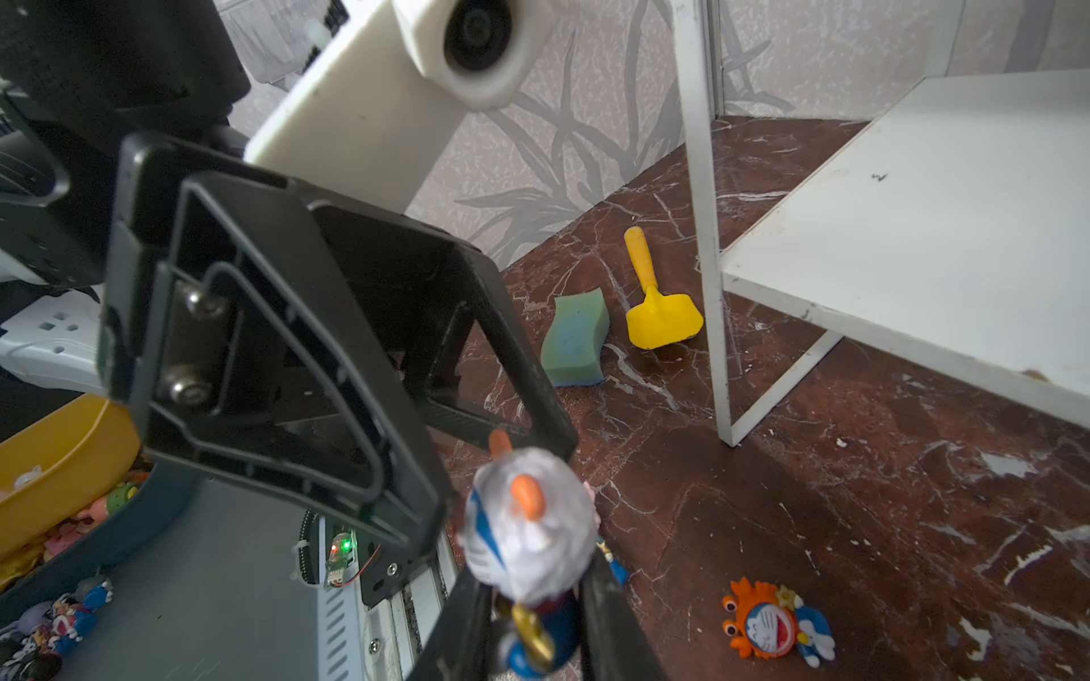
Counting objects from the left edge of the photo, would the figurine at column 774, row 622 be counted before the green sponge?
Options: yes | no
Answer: no
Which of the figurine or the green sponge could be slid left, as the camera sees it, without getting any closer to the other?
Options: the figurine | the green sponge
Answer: the green sponge
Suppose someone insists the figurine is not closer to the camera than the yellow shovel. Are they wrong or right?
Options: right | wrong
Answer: wrong
